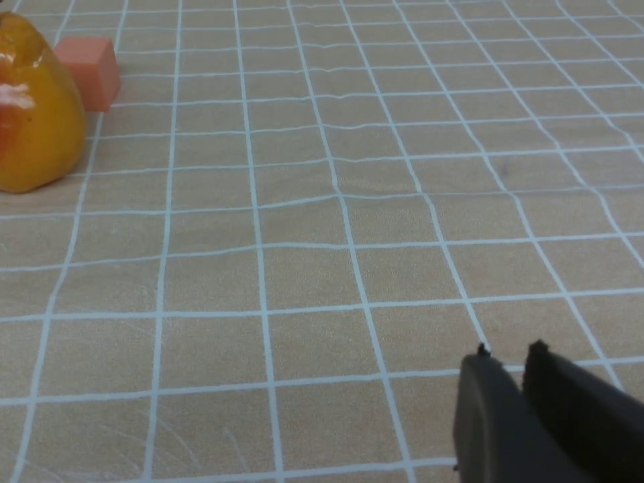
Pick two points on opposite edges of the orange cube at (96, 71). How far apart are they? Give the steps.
Real size ≈ 4.8 cm
Edges: (77, 37), (113, 101)
Size in pixels = sqrt((113 - 77)^2 + (101 - 37)^2) = 73 px
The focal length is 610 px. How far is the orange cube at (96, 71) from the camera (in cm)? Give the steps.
Distance from the camera = focal length * real size / size in pixels = 610 * 4.8 / 73 = 40.1 cm
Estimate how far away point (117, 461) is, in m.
0.23
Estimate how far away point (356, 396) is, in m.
0.25
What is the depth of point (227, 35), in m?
0.51
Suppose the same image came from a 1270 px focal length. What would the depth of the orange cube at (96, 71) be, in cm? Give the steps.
Distance from the camera = focal length * real size / size in pixels = 1270 * 4.8 / 73 = 83.5 cm
